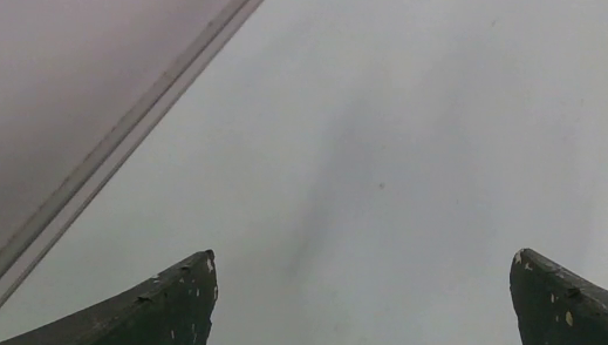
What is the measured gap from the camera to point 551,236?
0.815 feet

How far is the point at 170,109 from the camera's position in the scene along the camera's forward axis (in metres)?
0.331

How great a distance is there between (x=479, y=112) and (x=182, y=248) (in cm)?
19.1

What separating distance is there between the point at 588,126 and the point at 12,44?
0.329 m

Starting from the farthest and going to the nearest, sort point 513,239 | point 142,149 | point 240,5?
point 240,5 > point 142,149 > point 513,239

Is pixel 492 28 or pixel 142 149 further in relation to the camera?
pixel 492 28

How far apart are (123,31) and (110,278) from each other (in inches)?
6.84

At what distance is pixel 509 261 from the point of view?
24.3 cm

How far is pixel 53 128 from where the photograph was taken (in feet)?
1.072

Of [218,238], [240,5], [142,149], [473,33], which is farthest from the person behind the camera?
[240,5]

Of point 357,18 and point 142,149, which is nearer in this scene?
point 142,149

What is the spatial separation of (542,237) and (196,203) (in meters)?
0.187

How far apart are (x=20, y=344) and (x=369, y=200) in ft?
0.671

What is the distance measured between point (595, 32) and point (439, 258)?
0.716 ft

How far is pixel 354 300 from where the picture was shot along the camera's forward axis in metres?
0.240

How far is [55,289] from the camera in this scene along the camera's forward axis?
26.2cm

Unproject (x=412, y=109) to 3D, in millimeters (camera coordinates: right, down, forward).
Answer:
(68, -39, 310)

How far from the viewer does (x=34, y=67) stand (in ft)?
1.010

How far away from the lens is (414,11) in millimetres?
368

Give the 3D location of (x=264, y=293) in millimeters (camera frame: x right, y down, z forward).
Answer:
(-19, 60, 248)

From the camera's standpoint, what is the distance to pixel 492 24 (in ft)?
1.156

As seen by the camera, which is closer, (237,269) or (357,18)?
(237,269)

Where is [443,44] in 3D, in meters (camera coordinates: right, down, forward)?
(0.097, -0.089, 0.344)
